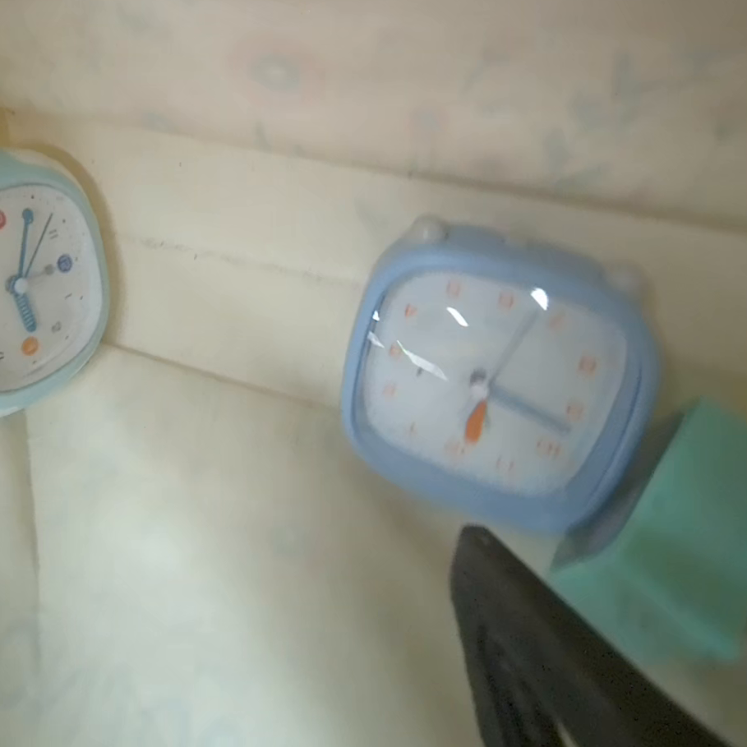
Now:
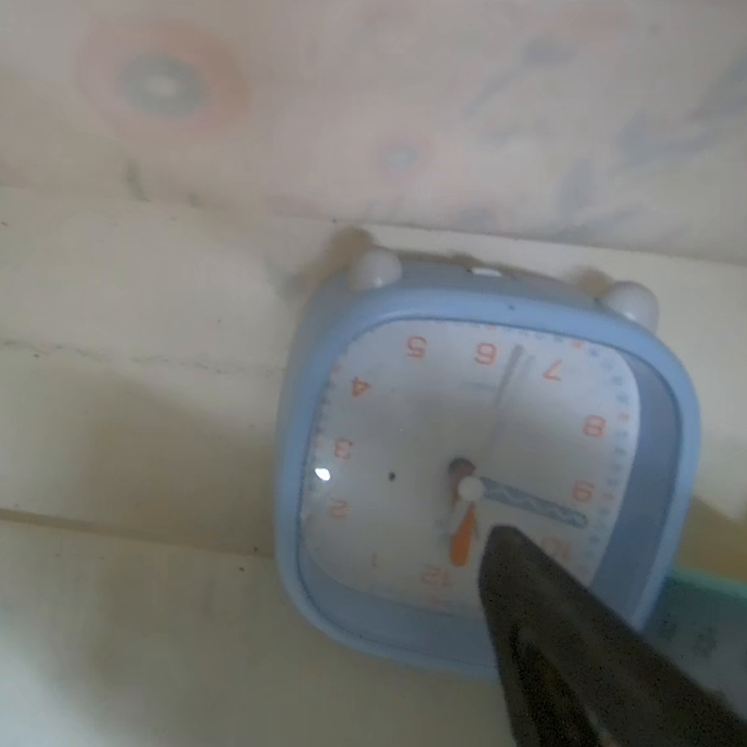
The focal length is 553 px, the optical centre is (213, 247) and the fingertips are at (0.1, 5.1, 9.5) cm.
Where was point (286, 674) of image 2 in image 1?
[345, 492]
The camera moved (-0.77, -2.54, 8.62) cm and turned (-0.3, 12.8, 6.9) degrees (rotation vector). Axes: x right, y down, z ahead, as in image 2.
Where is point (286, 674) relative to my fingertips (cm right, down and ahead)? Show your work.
Same point in image 1: (345, 492)
Lens distortion: small
Without the rotation = (345, 492) rotated by (0.3, -12.8, -6.9) degrees = (246, 471)
Disparity in y = 471 - 674 = -203 px
Pixels from centre = 471 - 247 = 224 px
Depth = (focal length · move down - pixels from centre · move ahead) / disparity = (553 · (-2.54) - 224 · 8.62) / (-203) = (-1404.62 - 1930.88) / (-203) = -3335.5 / (-203) = 16.4 cm
Right of the camera ≈ 2.2 cm
Down from the camera ≈ 11.8 cm
From the fingertips = (right, down, depth) - fingertips = (2.2, 11.8, 16.4) - (0.1, 5.1, 9.5) = (2.1, 6.7, 6.9) cm
If I closed now, would that point be between the fingertips? no
